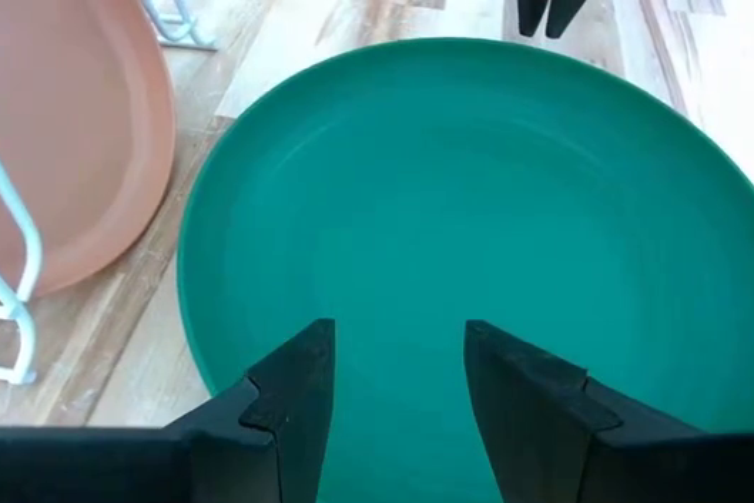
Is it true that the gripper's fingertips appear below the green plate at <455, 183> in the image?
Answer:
Yes.
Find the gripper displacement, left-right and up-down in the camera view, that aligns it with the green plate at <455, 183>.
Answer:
In the wrist camera view, aligning the jaws with the green plate at <455, 183> takes a move of 45 millimetres to the right and 8 millimetres up.
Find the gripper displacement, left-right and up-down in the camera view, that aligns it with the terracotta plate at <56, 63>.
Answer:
In the wrist camera view, aligning the jaws with the terracotta plate at <56, 63> takes a move of 158 millimetres to the left and 70 millimetres up.
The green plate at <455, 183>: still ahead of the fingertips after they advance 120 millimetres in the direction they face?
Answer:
yes
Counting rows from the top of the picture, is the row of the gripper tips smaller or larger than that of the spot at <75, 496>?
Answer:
The row number is smaller for the gripper tips.
